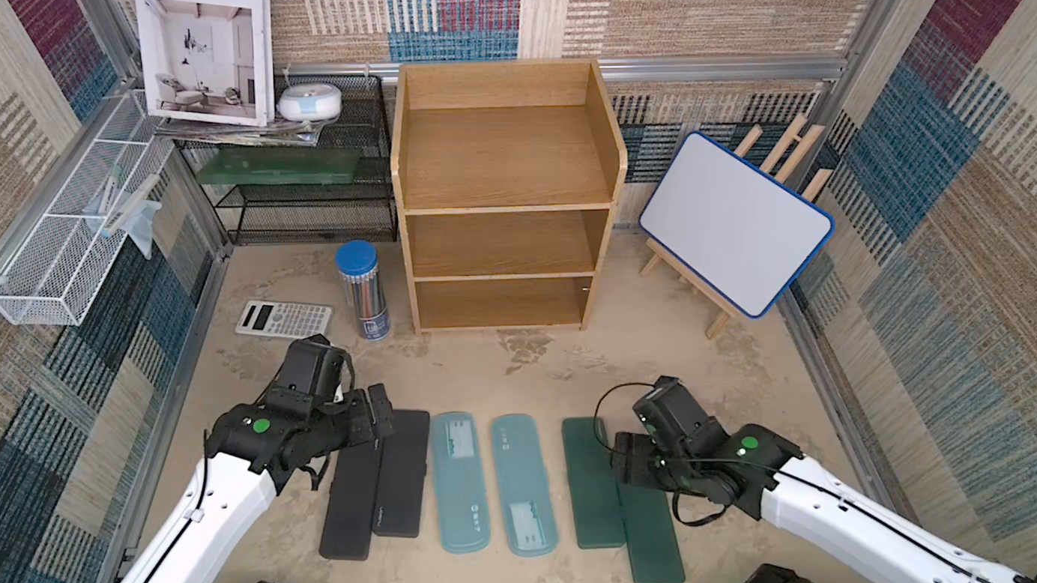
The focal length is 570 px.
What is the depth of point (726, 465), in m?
0.566
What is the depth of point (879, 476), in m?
0.939
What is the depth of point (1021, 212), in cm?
68.1
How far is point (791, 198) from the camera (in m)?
0.902
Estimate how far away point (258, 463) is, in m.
0.507
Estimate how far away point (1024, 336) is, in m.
0.681
